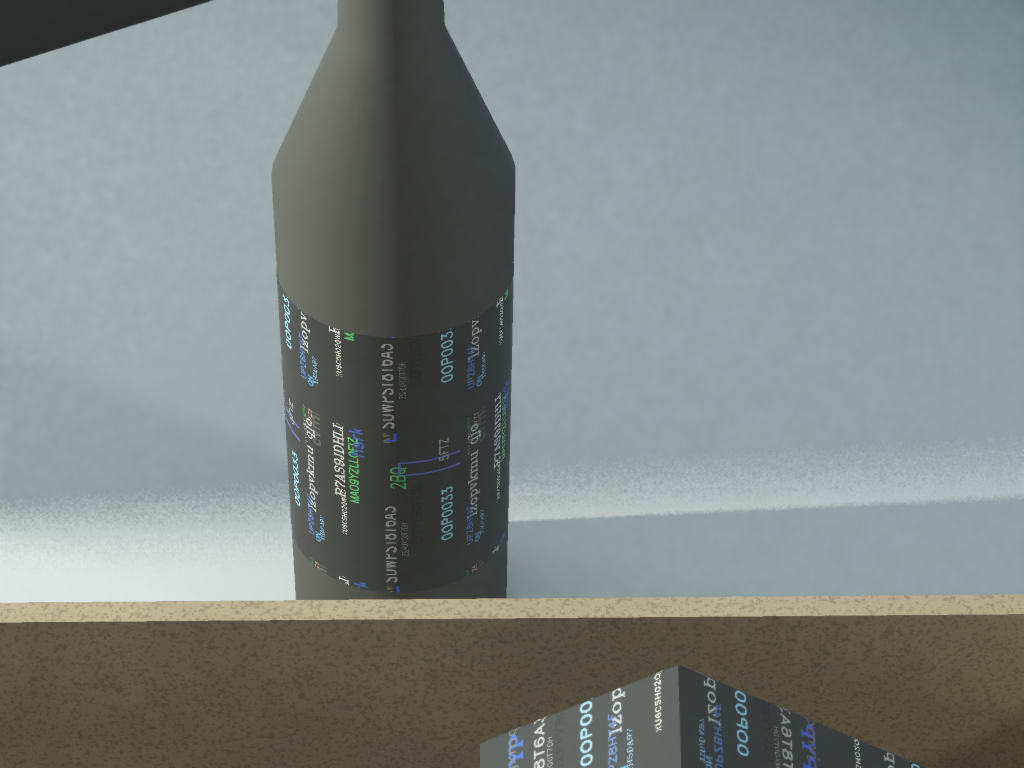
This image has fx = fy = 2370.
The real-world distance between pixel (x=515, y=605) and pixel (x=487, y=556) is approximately 199 mm.
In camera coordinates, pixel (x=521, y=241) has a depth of 1025 mm.
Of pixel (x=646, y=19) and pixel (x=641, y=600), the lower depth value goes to pixel (x=641, y=600).
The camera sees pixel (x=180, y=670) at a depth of 617 mm.
